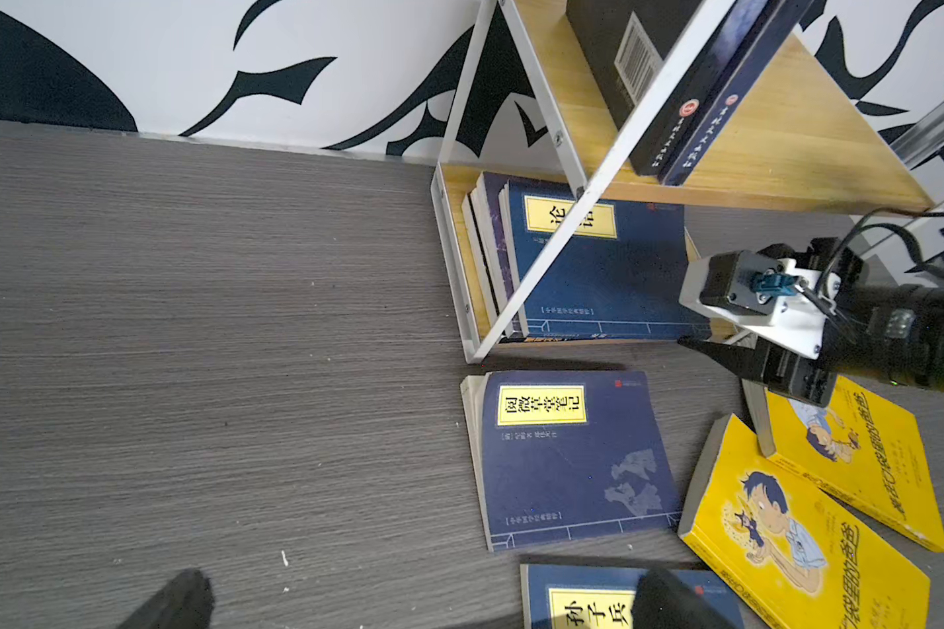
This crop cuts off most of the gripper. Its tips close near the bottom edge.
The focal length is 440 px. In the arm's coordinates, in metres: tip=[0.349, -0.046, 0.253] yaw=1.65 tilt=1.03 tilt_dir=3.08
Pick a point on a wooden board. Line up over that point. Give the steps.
Wooden board: pixel (798, 153)
Spot straight below the gripper: (337, 624)
Gap right in the image: about 0.269 m
Gap up in the image: about 0.247 m
Image right, in the arm's axes = (cos(yaw), sin(yaw)) = (cos(1.65), sin(1.65)) = (-0.079, 0.997)
Image up, in the arm's axes = (-sin(yaw), cos(yaw)) = (-0.997, -0.079)
Move = gap right * image right + gap up * image up = 0.269 * (-0.079, 0.997) + 0.247 * (-0.997, -0.079) = (-0.268, 0.249) m
Target = tip + move = (0.349, -0.046) + (-0.268, 0.249) = (0.081, 0.203) m
Length of the move = sqrt((-0.268)^2 + 0.249^2) = 0.366 m
Lined up before the move (within 0.02 m)? 0.366 >= 0.02, so no
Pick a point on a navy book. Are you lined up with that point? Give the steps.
Navy book: pixel (573, 478)
Spot straight below the gripper: (337, 624)
Gap right in the image: about 0.185 m
Gap up in the image: about 0.096 m
Image right, in the arm's axes = (cos(yaw), sin(yaw)) = (cos(1.65), sin(1.65)) = (-0.079, 0.997)
Image up, in the arm's axes = (-sin(yaw), cos(yaw)) = (-0.997, -0.079)
Move = gap right * image right + gap up * image up = 0.185 * (-0.079, 0.997) + 0.096 * (-0.997, -0.079) = (-0.110, 0.177) m
Target = tip + move = (0.349, -0.046) + (-0.110, 0.177) = (0.239, 0.131) m
Length of the move = sqrt((-0.110)^2 + 0.177^2) = 0.208 m
Lined up (within 0.02 m)? 0.208 >= 0.02, so no
